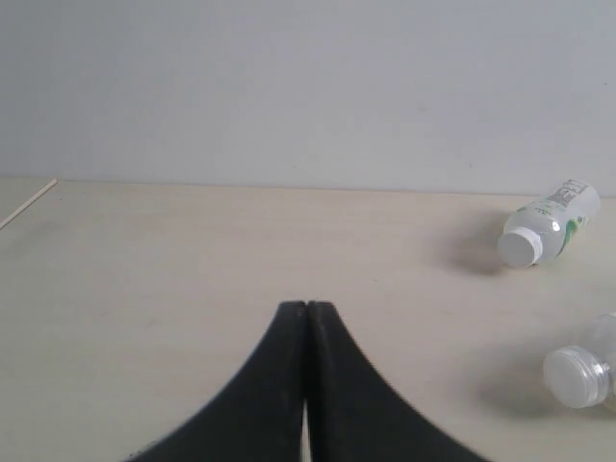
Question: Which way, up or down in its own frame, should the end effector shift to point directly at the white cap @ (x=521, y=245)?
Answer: down

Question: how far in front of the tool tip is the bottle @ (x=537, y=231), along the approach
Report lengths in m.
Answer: approximately 0.357 meters

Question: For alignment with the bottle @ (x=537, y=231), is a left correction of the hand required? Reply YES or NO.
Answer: NO

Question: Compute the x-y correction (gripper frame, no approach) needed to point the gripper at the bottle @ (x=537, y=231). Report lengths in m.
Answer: right: 0.239 meters, then down: 0.124 meters

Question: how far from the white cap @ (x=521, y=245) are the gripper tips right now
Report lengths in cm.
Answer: approximately 43.0 centimeters

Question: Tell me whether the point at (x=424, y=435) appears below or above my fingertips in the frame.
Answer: below

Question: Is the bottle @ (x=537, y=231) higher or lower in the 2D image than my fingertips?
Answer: higher

